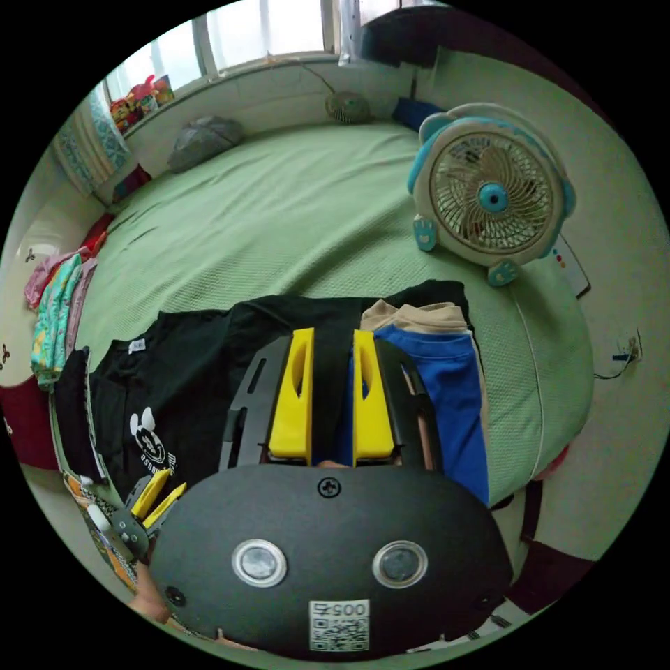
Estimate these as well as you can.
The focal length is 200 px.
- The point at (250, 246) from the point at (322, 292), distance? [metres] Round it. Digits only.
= 0.21
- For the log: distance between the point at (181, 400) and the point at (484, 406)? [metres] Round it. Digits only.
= 0.49
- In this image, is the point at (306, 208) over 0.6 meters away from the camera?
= No.
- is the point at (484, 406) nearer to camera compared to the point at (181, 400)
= Yes.
